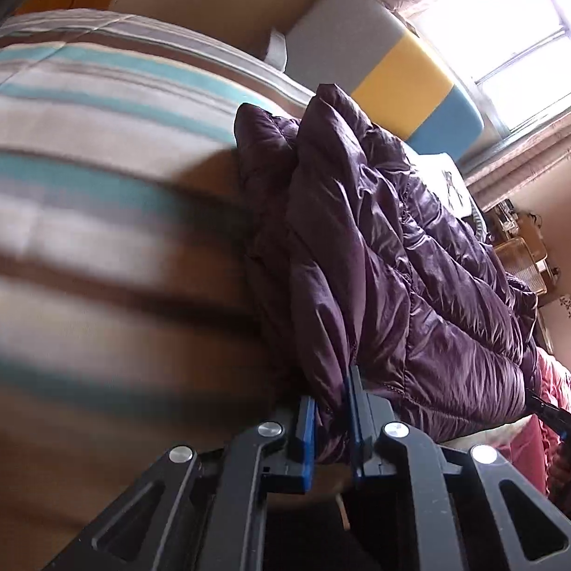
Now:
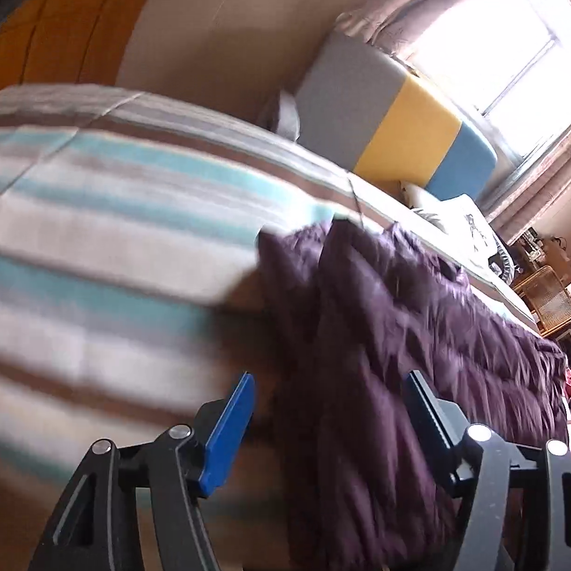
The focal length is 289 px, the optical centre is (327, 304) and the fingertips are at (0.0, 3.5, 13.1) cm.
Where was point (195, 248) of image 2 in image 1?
[166, 137]
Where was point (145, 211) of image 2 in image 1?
[119, 105]
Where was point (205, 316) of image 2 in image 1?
[170, 194]
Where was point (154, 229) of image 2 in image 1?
[125, 121]
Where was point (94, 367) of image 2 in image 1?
[42, 241]
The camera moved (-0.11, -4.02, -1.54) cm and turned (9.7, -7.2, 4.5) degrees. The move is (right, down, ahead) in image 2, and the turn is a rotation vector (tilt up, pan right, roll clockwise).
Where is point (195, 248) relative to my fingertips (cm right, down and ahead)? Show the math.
Match in image 1: (166, 137)
Lens distortion: too large to triangulate
Depth by eye ≈ 21.5 cm
Right of the camera ≈ -10.8 cm
Down from the camera ≈ -4.6 cm
From the fingertips = (right, down, depth) - fingertips = (-10.8, -4.6, 21.5) - (0.0, 3.5, 13.1) = (-10.8, -8.1, 8.4) cm
Would the fingertips close on that exact spot? no
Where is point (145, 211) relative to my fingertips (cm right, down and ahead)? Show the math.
Match in image 1: (119, 105)
Lens distortion: too large to triangulate
Depth by eye ≈ 20.5 cm
Right of the camera ≈ -15.9 cm
Down from the camera ≈ -8.1 cm
From the fingertips = (right, down, depth) - fingertips = (-15.9, -8.1, 20.5) - (0.0, 3.5, 13.1) = (-15.9, -11.6, 7.4) cm
Would the fingertips close on that exact spot? no
